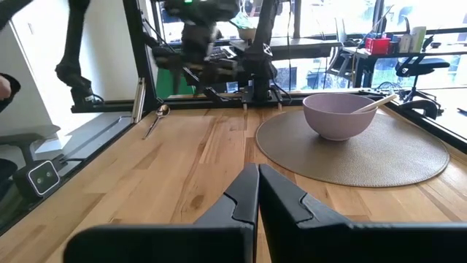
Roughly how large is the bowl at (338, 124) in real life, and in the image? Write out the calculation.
True span ≈ 12.8 cm
Edges: (305, 117), (373, 117)
Apparent span = 373 - 305 = 68 px
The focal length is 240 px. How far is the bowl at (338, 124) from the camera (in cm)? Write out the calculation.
Distance = focal length * true span / apparent span = 240 * 12.8 / 68 = 45.2 cm
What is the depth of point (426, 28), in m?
2.011
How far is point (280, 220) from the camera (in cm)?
7.0
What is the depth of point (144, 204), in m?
0.342
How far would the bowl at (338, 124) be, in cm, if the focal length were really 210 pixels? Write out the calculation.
Distance = focal length * true span / apparent span = 210 * 12.8 / 68 = 39.5 cm
